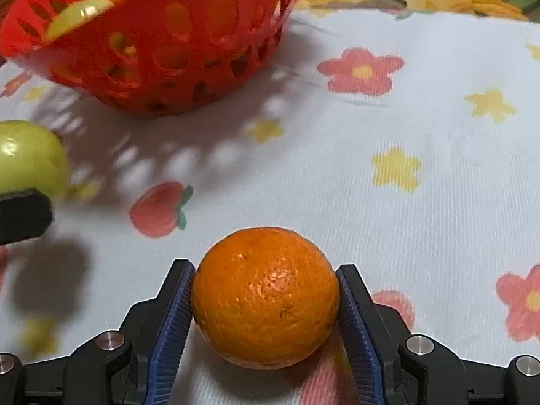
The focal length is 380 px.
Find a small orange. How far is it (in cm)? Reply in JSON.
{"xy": [265, 290], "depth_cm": 9.5}
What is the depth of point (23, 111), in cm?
30.6
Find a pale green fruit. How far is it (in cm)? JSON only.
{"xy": [63, 21], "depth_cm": 18.5}
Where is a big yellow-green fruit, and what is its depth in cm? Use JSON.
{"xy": [12, 154], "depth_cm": 11.7}
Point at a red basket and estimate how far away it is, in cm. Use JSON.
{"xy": [200, 37], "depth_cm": 16.5}
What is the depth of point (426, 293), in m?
0.129
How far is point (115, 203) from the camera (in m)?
0.197
